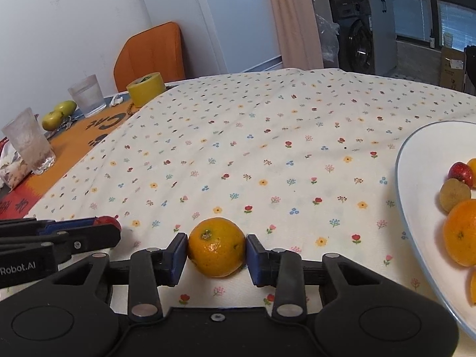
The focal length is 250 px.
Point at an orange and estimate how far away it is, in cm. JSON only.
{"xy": [217, 243], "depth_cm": 12.8}
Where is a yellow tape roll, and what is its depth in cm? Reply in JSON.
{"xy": [145, 88], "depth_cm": 46.8}
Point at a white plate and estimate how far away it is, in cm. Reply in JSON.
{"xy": [425, 159], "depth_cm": 14.5}
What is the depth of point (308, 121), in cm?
26.7
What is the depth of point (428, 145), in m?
0.147
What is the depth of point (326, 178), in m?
0.198
